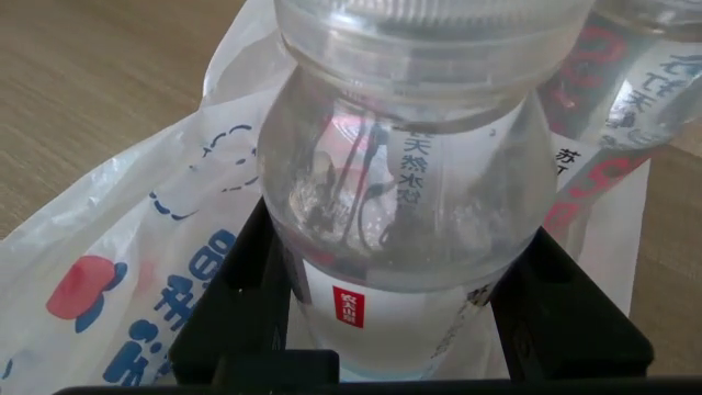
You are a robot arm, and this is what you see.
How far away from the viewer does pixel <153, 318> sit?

Pixel <153, 318> is at a depth of 17.2 cm.

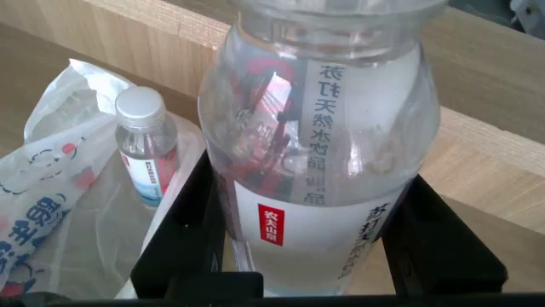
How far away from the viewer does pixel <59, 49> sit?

Pixel <59, 49> is at a depth of 49.2 cm.

